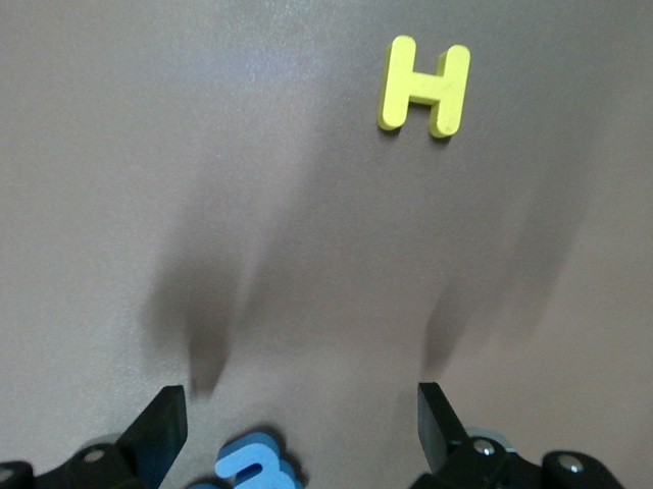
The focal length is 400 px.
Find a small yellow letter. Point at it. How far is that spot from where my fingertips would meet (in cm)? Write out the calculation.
Where the fingertips would meet: pixel (302, 389), depth ≈ 16.4 cm
Small yellow letter: pixel (441, 91), depth ≈ 14.2 cm
Ahead = object depth - fingertip depth = 14.2 - 16.4 = -2.2 cm
Right of the fingertips ≈ 5.1 cm
Down from the fingertips ≈ -11.6 cm
Distance = √(ahead² + right² + down²) = √((-2.2)² + 5.1² + (-11.6)²) = 12.9 cm
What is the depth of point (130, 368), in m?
0.15
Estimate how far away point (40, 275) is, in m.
0.15
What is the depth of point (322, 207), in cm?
15.2
